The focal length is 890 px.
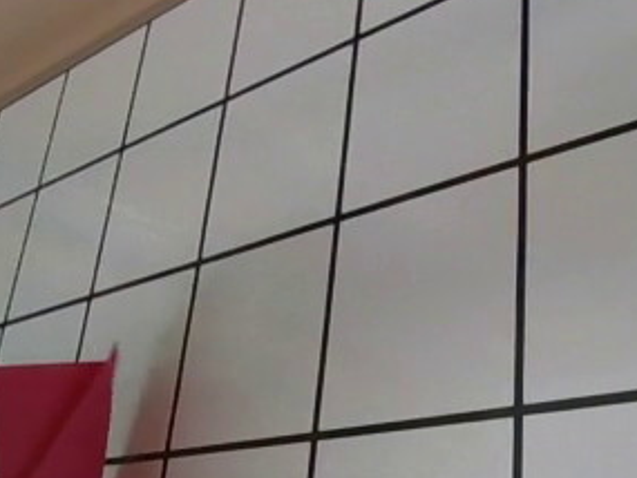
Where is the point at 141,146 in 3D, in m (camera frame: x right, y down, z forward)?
(-0.105, -0.056, 0.564)

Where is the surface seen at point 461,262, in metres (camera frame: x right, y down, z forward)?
(0.056, 0.009, 0.343)

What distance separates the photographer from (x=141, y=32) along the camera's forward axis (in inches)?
24.65

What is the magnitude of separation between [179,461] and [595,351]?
220 mm

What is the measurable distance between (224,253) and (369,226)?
10.1cm

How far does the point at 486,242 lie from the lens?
0.338 metres

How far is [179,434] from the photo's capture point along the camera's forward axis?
0.431 m

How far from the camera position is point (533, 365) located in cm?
30.2

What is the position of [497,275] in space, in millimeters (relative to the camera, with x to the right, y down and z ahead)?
(68, 14, 328)

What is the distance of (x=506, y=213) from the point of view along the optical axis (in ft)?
1.103

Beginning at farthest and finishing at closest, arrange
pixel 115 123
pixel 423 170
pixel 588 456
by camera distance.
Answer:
1. pixel 115 123
2. pixel 423 170
3. pixel 588 456

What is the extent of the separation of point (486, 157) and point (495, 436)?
0.379 ft

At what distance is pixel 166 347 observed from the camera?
0.466 meters

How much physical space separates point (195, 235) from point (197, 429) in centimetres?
11.1

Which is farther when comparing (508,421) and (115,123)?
(115,123)

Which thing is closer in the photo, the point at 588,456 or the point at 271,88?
the point at 588,456

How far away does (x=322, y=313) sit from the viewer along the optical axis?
0.390 meters

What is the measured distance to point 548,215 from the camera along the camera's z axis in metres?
0.321

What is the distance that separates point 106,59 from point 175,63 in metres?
0.098

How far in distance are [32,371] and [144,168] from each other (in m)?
0.183

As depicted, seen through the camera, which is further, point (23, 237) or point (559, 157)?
point (23, 237)

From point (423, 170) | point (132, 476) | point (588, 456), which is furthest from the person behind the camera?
point (132, 476)

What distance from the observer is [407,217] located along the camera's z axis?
37.4 cm
